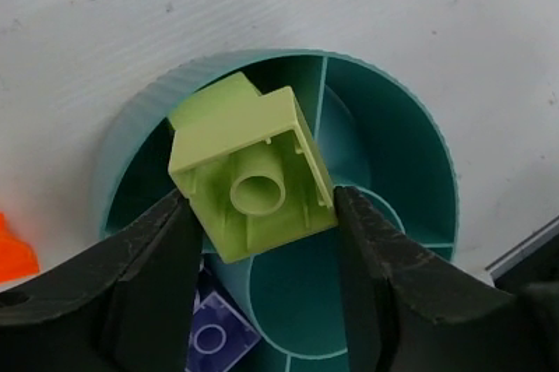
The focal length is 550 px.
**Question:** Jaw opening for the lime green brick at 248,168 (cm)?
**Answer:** About 3.3cm across.

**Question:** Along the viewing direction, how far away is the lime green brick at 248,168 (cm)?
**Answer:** The camera is 13.4cm from the lime green brick at 248,168.

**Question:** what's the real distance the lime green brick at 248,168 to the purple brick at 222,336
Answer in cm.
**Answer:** 11.7cm or so.

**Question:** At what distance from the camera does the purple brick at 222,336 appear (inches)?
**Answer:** Depth: 8.8in.

